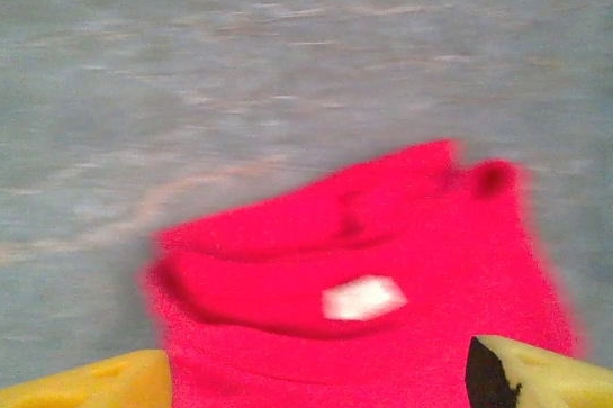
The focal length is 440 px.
Input: How far from the small white tag at (x=368, y=297) is the red fabric at (x=280, y=386)?
1. 0.03 metres
2. 0.06 metres
Output: 2
Input: I'd like to know the width of the small white tag.
1. 0.12 metres
2. 0.02 metres
3. 0.04 metres
4. 0.07 metres
Output: 2
Input: Give the true size of the small white tag along its longest axis.
1. 0.01 metres
2. 0.04 metres
3. 0.03 metres
4. 0.02 metres
Output: 2
